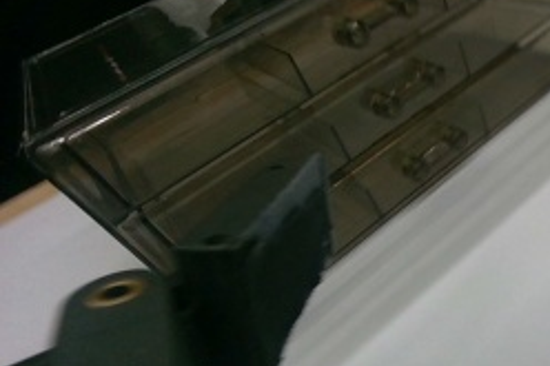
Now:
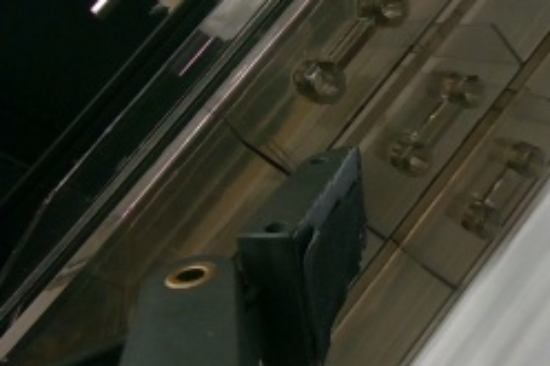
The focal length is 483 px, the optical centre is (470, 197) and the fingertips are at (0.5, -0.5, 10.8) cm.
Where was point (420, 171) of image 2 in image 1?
[391, 117]
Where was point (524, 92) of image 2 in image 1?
[466, 93]
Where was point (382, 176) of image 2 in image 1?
[359, 114]
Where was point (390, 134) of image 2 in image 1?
[376, 86]
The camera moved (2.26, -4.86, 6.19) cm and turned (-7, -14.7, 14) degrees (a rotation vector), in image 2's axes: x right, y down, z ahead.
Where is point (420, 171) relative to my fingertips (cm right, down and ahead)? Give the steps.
Same point in image 1: (391, 117)
Lens distortion: small
Without the rotation = (391, 117) rotated by (7, 14.7, -14) degrees = (490, 63)
Parallax in y = 63 - 171 = -108 px
Pixels from centre = 63 - 197 = -134 px
Depth = (focal length * move down - pixels from centre * move ahead) / parallax = (483 * (-4.86) - (-134) * 6.19) / (-108) = (-2347.38 - (-829.46)) / (-108) = -1517.92 / (-108) = 14.1 cm
Right of the camera = (x - centre x) * depth / focal length = (420 - 470) * 14.1 / 483 = -1.5 cm
Down from the camera = (y - centre y) * depth / focal length = (171 - 197) * 14.1 / 483 = -0.8 cm
From the fingertips = (right, down, depth) - fingertips = (-1.5, -0.8, 14.1) - (0.5, -0.5, 10.8) = (-2.0, -0.3, 3.3) cm
Between the fingers? no
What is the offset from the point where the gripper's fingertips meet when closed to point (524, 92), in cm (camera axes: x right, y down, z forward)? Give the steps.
Same point in image 1: (466, 93)
Lens distortion: small
Without the rotation = (466, 93) rotated by (7, 14.7, -14) degrees = (559, 15)
Parallax in y = 15 - 92 = -77 px
Pixels from centre = 15 - 197 = -182 px
Depth = (focal length * move down - pixels from centre * move ahead) / parallax = (483 * (-4.86) - (-182) * 6.19) / (-77) = (-2347.38 - (-1126.58)) / (-77) = -1220.8 / (-77) = 15.9 cm
Right of the camera = (x - centre x) * depth / focal length = (524 - 470) * 15.9 / 483 = 1.8 cm
Down from the camera = (y - centre y) * depth / focal length = (92 - 197) * 15.9 / 483 = -3.5 cm
From the fingertips = (right, down, depth) - fingertips = (1.8, -3.5, 15.9) - (0.5, -0.5, 10.8) = (1.3, -3.0, 5.1) cm
Between the fingers? no
